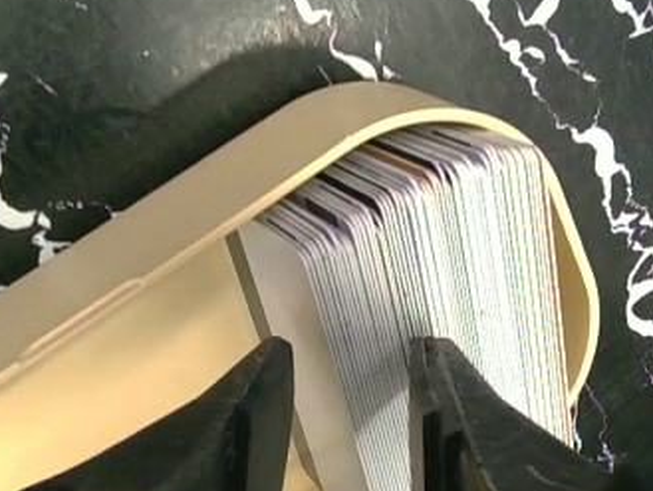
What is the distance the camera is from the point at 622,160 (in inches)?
8.99

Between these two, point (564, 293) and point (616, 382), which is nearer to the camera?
point (564, 293)

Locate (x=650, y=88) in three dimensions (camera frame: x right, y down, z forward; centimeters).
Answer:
(9.5, -4.6, 22.2)

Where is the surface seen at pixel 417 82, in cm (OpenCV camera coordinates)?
(2.3, -4.1, 19.6)

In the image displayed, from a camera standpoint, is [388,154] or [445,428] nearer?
[445,428]

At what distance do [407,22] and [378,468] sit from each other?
0.104 meters

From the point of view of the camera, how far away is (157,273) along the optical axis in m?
0.144

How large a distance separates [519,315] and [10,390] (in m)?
0.117

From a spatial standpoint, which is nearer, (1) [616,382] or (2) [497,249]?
(2) [497,249]

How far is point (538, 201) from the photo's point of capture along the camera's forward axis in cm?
14.9

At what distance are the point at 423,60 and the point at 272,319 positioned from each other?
7.5 cm

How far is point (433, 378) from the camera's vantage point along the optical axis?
119 mm

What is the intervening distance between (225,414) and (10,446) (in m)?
0.109

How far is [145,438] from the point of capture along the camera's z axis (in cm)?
9.8

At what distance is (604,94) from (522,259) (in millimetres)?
88

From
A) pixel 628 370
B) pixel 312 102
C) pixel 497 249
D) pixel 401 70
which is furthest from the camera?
pixel 628 370

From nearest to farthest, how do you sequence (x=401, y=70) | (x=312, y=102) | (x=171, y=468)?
1. (x=171, y=468)
2. (x=312, y=102)
3. (x=401, y=70)

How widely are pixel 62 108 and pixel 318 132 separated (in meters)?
0.056

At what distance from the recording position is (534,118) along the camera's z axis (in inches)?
8.35

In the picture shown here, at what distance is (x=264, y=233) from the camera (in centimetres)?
15.2

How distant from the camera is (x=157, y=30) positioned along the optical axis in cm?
17.1

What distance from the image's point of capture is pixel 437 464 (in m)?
0.089

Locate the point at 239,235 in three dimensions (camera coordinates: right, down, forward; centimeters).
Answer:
(-1.9, -0.2, 17.1)
